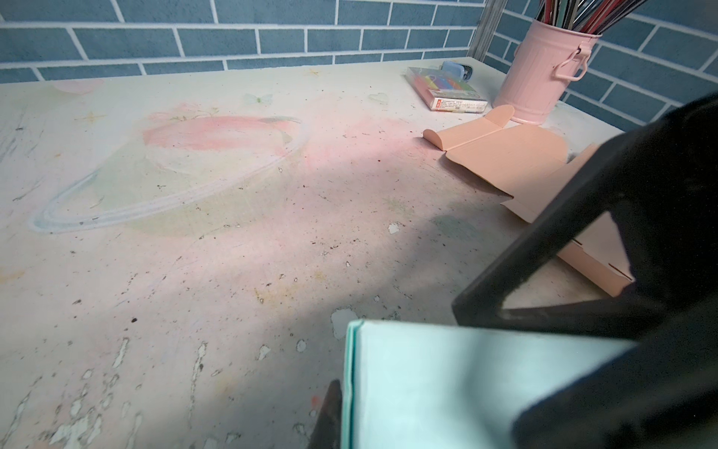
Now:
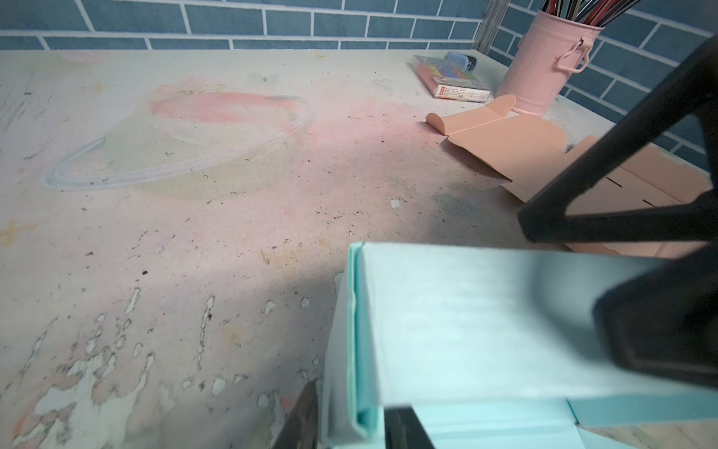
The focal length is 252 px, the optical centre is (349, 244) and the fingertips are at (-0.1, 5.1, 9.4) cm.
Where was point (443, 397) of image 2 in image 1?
out of view
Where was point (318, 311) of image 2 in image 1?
[315, 354]
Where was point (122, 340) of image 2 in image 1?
[108, 399]
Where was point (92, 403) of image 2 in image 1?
out of view
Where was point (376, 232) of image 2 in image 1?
[374, 262]
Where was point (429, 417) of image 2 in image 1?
out of view
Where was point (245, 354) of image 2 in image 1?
[238, 408]
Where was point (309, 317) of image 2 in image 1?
[305, 362]
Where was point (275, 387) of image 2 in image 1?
[270, 446]
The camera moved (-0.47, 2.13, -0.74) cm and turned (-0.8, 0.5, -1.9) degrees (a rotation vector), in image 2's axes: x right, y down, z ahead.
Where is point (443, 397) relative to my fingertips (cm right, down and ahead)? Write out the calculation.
Match in image 1: out of view, so can't triangulate
Depth ≈ 5.0 cm
Right of the camera ≈ 1.9 cm
Down from the camera ≈ 2.8 cm
From the fingertips = (right, down, depth) − fingertips = (1.9, 2.8, 5.0) − (-0.1, 5.1, 9.4) = (2.0, -2.3, -4.4) cm
If I closed now, would that point be between the fingertips? no
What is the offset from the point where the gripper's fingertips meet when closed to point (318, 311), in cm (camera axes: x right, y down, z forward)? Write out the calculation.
Match in image 1: (315, 354)
Lens distortion: small
Corrected for the turn = (315, 354) rotated by (0.8, -0.5, 1.9) degrees = (309, 349)
Parallax in y = 349 − 311 = 38 px
Pixels from centre = 349 − 244 = 105 px
Depth = (focal length × move down − pixels from centre × move ahead) ÷ parallax = (252 × 2.13 − 105 × (-0.74)) ÷ 38 = (536.76 − (-77.7)) ÷ 38 = 614.46 ÷ 38 = 16.2 cm
Right of the camera ≈ -2.0 cm
Down from the camera ≈ 4.0 cm
From the fingertips = (right, down, depth) − fingertips = (-2.0, 4.0, 16.2) − (-0.1, 5.1, 9.4) = (-1.9, -1.1, 6.8) cm
If I closed now, would that point be between the fingertips? no
